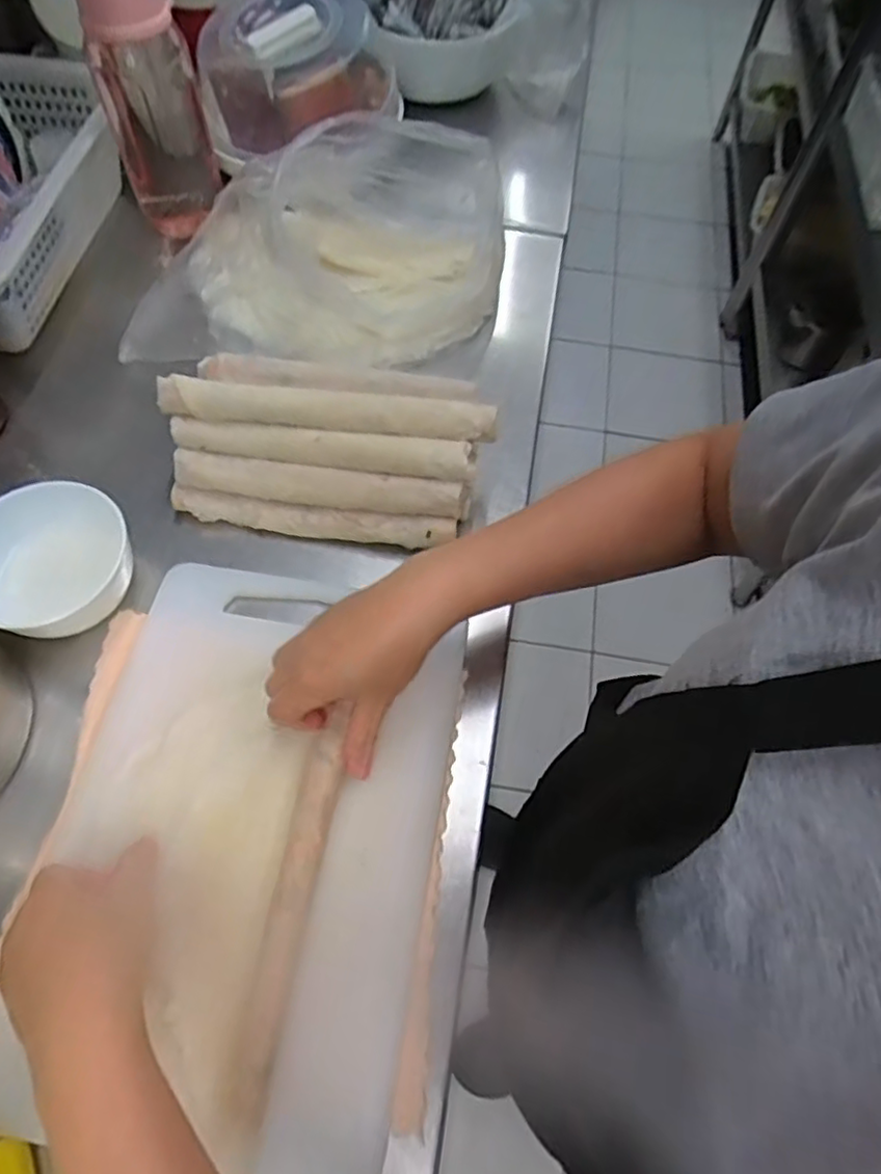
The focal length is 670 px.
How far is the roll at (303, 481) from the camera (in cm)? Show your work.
Opposite edges: (173, 470), (466, 507)
True size ≈ 20.8 cm
Size in pixels = √((466 - 173)² + (507 - 470)²) = 295 px
Depth = focal length · true size / size in pixels = 670 · 20.8 / 295 = 47.2 cm
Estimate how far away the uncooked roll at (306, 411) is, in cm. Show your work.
Opposite edges: (158, 396), (495, 426)
True size ≈ 23.6 cm
Size in pixels = √((495 - 158)² + (426 - 396)²) = 338 px
Depth = focal length · true size / size in pixels = 670 · 23.6 / 338 = 46.8 cm
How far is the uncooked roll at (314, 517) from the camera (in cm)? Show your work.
Opposite edges: (170, 503), (453, 539)
True size ≈ 20.5 cm
Size in pixels = √((453 - 170)² + (539 - 503)²) = 285 px
Depth = focal length · true size / size in pixels = 670 · 20.5 / 285 = 48.2 cm
